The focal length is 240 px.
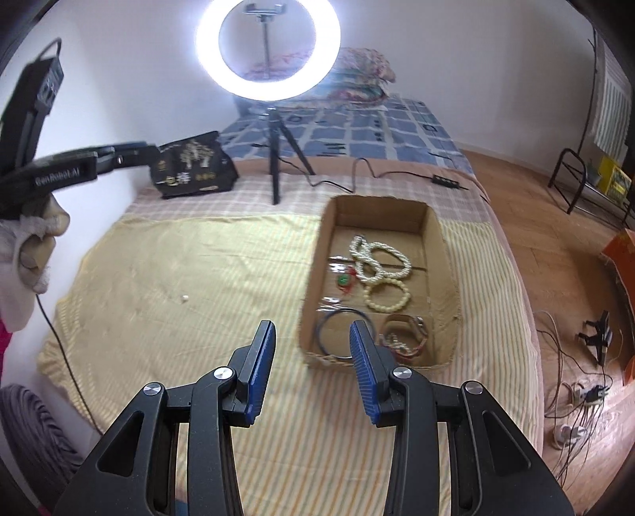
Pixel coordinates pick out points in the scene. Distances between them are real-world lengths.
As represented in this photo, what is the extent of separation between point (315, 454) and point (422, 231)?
360mm

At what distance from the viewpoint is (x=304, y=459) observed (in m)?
0.203

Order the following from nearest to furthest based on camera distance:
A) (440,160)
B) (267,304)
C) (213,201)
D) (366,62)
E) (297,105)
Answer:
(267,304)
(213,201)
(440,160)
(366,62)
(297,105)

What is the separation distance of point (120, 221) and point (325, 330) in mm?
627

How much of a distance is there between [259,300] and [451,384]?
0.283m

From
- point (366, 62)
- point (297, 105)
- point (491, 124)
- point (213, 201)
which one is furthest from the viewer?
point (491, 124)

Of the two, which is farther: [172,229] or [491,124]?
[491,124]

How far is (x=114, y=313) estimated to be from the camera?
34.1 centimetres

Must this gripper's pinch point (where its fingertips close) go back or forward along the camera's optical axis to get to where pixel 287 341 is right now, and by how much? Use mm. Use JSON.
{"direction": "forward", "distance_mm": 170}

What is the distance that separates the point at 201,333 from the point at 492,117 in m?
1.964

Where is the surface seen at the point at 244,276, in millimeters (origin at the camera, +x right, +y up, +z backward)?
(-107, -20, -372)

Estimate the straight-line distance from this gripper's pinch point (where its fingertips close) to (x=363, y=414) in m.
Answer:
0.175

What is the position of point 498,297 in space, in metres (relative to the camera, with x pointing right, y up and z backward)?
(0.285, -0.052, -0.294)

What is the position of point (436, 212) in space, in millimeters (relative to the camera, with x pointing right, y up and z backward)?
(248, 102, -437)

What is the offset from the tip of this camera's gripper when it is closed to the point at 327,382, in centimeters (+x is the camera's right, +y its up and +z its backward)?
(1.6, -10.1, -13.1)

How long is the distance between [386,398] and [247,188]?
55.6 cm

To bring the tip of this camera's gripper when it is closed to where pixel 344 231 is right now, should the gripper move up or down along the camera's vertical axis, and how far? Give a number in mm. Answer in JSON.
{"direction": "up", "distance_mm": 91}

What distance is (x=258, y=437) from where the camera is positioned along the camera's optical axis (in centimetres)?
22.2

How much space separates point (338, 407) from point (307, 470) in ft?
0.277

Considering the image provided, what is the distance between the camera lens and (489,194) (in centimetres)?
102.3

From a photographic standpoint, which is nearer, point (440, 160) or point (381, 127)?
point (440, 160)

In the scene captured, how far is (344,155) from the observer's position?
0.646 m

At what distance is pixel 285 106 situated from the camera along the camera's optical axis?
102.3 centimetres

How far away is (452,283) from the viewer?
0.262 meters

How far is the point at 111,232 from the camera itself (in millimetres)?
491

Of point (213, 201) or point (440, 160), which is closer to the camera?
point (213, 201)

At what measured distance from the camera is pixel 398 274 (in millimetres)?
336
